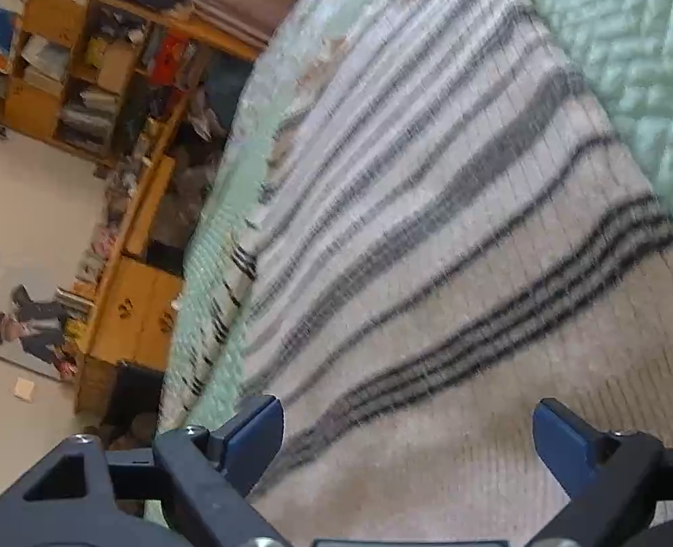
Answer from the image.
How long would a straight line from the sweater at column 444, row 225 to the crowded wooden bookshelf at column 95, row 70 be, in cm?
~262 cm
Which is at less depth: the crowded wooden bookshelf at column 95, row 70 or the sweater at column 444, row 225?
the sweater
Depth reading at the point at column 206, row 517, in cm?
~6 cm
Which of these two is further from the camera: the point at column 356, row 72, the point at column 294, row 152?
the point at column 294, row 152
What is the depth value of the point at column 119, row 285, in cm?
~170 cm
